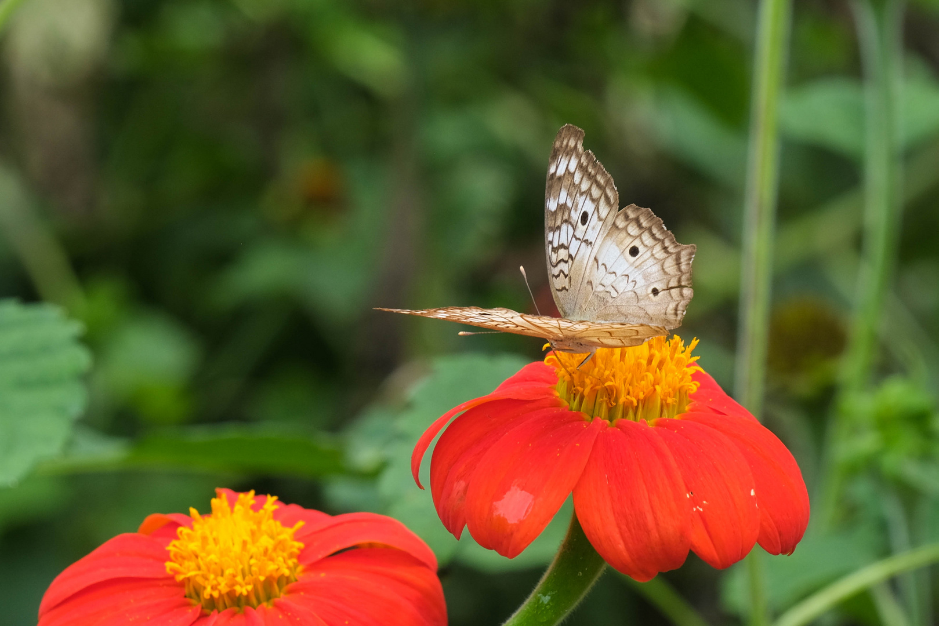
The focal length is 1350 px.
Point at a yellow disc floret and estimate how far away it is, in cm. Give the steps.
Position in the image: (629, 380)
Edge pixels: (558, 384), (699, 369)
Size in pixels = sqrt((699 - 558)^2 + (384 - 369)^2) = 142 px
True size ≈ 2.3 cm
Depth = focal length * true size / size in pixels = 1350 * 2.3 / 142 = 21.9 cm
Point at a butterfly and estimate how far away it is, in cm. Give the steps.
Position in the image: (596, 265)
Edge pixels: (571, 352), (611, 177)
Size in pixels = sqrt((611 - 571)^2 + (352 - 177)^2) = 180 px
True size ≈ 3.2 cm
Depth = focal length * true size / size in pixels = 1350 * 3.2 / 180 = 24.0 cm
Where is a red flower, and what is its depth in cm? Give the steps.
Position in the image: (617, 461)
Edge pixels: (417, 444), (803, 483)
Size in pixels = sqrt((803 - 417)^2 + (483 - 444)^2) = 388 px
True size ≈ 5.7 cm
Depth = focal length * true size / size in pixels = 1350 * 5.7 / 388 = 19.8 cm
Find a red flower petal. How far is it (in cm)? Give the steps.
Position in the image: (634, 502)
Edge pixels: (617, 421), (651, 577)
Size in pixels = sqrt((651 - 617)^2 + (577 - 421)^2) = 160 px
True size ≈ 2.3 cm
Depth = focal length * true size / size in pixels = 1350 * 2.3 / 160 = 19.4 cm
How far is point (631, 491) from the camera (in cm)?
19.2
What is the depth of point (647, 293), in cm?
23.2
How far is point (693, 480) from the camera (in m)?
0.194
